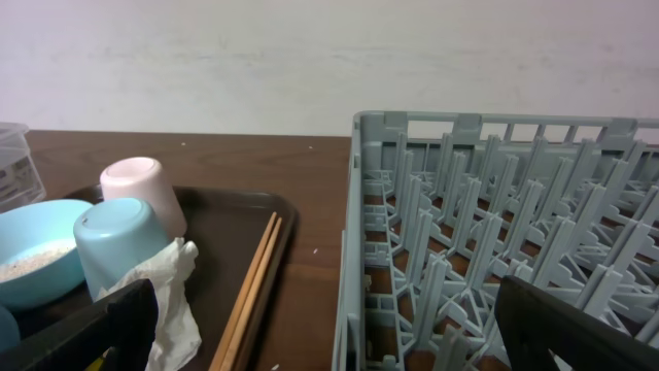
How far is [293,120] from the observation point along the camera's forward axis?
59.9 cm

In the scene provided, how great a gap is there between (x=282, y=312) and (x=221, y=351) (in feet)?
0.193

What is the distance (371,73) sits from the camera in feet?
1.801

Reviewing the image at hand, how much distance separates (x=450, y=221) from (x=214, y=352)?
272 mm

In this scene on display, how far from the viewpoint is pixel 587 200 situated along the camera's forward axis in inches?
11.52

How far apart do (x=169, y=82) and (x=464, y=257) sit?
0.543m

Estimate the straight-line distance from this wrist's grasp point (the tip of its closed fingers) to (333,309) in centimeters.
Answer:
20.6

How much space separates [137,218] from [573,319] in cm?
27.3

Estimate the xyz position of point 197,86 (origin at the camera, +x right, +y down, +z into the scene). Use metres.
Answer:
(-0.225, -0.171, 0.581)

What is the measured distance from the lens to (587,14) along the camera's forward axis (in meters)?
0.488

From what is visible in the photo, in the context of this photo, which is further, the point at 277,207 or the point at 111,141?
the point at 111,141

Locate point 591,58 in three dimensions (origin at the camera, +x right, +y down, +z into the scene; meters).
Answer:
(0.411, -0.196, 0.513)

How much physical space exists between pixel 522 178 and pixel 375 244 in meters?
0.201

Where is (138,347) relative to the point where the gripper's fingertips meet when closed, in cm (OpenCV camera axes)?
(-4.7, 0.6, -1.2)

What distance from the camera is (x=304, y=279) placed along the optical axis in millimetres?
317

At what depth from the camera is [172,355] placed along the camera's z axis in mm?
238

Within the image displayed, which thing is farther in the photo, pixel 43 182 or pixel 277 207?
pixel 43 182

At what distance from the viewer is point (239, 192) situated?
42.2cm

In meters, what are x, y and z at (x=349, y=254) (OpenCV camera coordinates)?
(0.014, 0.042, 0.200)

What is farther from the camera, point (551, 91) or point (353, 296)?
point (551, 91)

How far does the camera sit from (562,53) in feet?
1.683

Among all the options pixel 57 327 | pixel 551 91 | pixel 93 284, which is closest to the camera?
pixel 57 327

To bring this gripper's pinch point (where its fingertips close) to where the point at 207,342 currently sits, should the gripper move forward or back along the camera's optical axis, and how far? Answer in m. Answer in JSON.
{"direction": "forward", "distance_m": 0.162}

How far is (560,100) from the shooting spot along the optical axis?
547mm

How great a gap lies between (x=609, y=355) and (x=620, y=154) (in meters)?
0.436

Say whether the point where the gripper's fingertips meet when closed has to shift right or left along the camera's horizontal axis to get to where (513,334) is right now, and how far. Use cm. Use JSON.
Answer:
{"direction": "right", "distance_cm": 4.7}

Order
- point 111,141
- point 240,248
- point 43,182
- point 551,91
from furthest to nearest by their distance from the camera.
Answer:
point 111,141 → point 551,91 → point 43,182 → point 240,248
